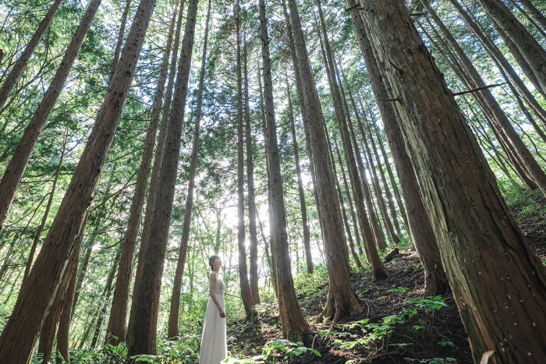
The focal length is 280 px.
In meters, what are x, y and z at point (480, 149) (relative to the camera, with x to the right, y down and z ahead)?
(1.57, -0.29, 2.47)

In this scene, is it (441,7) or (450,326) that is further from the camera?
(441,7)

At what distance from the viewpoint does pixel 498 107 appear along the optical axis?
30.8ft

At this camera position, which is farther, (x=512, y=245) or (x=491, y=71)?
(x=491, y=71)

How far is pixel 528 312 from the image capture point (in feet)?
6.59

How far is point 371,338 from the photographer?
4130 mm

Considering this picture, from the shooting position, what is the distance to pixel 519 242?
7.27ft

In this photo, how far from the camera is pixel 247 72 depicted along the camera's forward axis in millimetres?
12486

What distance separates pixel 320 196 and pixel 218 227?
1472 cm

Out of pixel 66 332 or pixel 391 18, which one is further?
pixel 66 332

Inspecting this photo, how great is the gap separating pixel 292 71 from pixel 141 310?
12.2 m

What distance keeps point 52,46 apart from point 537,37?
2178 centimetres

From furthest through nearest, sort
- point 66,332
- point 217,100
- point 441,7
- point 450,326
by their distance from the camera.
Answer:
point 441,7, point 217,100, point 66,332, point 450,326

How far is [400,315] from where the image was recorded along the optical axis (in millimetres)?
4457

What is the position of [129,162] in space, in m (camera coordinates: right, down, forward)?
(-5.25, -0.75, 9.13)

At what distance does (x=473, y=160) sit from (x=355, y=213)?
589 inches

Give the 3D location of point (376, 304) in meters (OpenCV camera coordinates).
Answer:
(1.86, 2.30, 6.11)

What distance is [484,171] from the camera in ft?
7.95

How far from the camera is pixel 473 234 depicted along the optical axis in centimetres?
223

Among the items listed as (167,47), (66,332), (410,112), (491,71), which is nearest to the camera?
(410,112)

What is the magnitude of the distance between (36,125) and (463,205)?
6539 mm

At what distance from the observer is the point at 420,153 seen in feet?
8.41

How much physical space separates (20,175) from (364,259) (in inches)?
534
